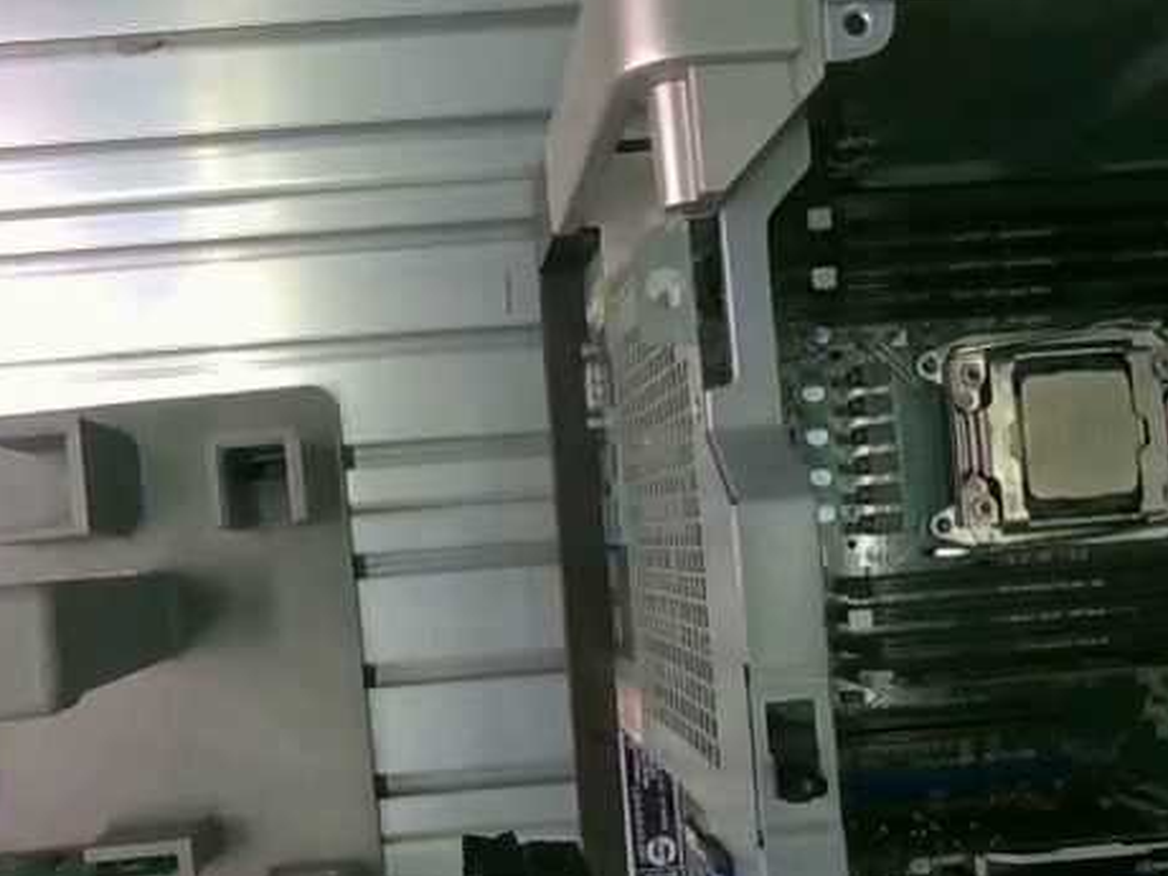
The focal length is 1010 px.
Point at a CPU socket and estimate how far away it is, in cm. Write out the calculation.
Location: (1067, 422)
Opposite edges: (1059, 333), (1075, 538)
Span in the image = √((1075 − 1059)² + (538 − 333)²) = 206 px
Physical span ≈ 7.2 cm
Distance from the camera = focal length × physical span / span in the image = 1010 × 7.2 / 206 = 35.3 cm
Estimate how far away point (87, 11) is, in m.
0.368
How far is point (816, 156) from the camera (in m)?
0.318
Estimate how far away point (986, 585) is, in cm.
34.8
